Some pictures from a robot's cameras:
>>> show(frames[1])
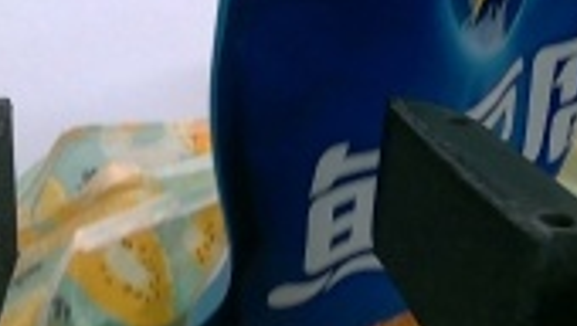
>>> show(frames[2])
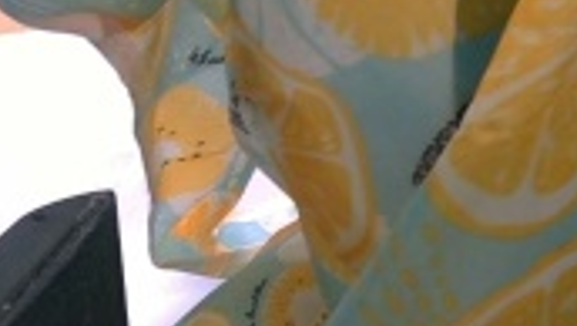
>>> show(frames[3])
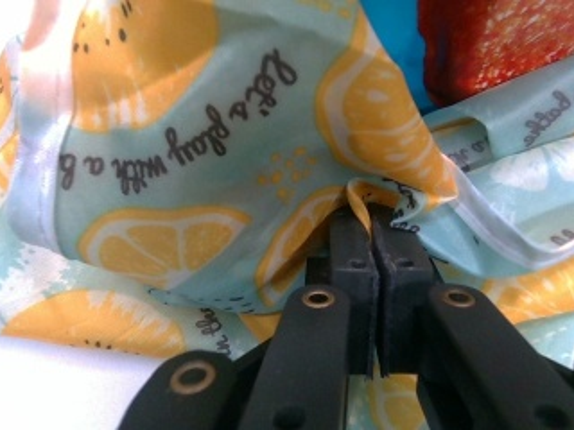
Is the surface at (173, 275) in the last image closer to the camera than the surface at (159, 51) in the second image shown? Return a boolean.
true
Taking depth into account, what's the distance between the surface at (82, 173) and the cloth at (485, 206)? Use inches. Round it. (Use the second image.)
12 inches
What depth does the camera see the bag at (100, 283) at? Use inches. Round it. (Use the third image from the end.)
8 inches
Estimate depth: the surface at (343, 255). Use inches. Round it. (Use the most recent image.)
3 inches
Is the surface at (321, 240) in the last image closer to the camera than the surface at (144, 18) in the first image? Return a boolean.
true
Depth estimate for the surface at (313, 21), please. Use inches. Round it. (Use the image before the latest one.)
4 inches
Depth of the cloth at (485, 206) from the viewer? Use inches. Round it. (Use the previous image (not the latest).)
3 inches
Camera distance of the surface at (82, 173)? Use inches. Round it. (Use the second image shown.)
14 inches
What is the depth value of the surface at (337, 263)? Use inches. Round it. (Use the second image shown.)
5 inches
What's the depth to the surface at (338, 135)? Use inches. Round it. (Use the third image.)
3 inches
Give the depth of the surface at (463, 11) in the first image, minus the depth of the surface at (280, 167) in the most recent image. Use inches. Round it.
3 inches
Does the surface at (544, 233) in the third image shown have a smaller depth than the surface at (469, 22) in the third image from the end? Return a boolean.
true
